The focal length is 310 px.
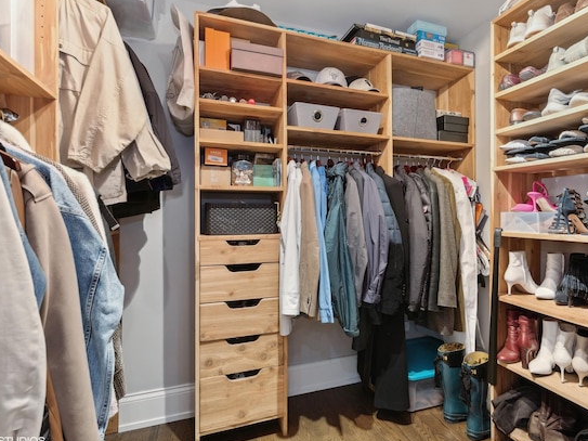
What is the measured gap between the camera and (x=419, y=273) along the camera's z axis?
5.31 ft

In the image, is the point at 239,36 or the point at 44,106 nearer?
the point at 44,106

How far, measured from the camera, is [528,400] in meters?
1.51

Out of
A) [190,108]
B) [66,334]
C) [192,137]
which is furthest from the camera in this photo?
[192,137]

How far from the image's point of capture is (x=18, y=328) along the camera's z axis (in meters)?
0.50

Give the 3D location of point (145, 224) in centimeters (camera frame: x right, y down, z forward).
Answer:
(-85, 2, 186)

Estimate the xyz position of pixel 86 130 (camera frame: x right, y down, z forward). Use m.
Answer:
(-0.79, -0.35, 1.23)

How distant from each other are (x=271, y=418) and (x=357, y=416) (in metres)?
0.54

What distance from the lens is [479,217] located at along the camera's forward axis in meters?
1.95

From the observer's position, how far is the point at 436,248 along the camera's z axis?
66.5 inches

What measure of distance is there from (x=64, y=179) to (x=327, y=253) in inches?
45.2

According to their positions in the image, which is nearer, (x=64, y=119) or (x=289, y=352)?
(x=64, y=119)

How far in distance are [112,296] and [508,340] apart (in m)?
1.78

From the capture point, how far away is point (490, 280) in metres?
1.80

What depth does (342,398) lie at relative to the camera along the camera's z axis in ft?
6.71

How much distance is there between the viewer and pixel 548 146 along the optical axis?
1.39 m

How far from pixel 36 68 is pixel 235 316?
1.22 metres

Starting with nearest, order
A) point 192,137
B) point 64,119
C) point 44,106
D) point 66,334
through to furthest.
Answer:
point 66,334, point 44,106, point 64,119, point 192,137

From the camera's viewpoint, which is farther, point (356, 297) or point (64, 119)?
point (356, 297)

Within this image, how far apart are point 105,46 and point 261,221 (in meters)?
0.99

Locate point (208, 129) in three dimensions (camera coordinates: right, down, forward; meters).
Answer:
(-0.43, -0.46, 1.61)

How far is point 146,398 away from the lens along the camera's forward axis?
1.84 m

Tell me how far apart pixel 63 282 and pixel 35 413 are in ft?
0.70
